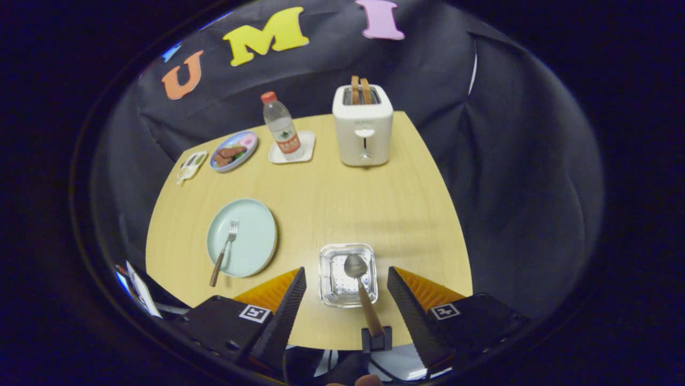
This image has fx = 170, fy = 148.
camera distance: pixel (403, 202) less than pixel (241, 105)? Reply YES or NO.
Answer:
YES.
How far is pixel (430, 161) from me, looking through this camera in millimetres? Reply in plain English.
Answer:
That's 425 millimeters.
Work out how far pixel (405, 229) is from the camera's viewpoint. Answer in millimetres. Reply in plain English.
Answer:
Somewhere near 323 millimeters.
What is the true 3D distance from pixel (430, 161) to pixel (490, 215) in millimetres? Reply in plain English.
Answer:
Roughly 435 millimeters in a straight line.
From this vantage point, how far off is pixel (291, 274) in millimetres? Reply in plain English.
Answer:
Close to 124 millimeters.
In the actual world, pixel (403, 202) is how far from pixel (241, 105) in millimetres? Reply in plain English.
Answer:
Around 803 millimeters.
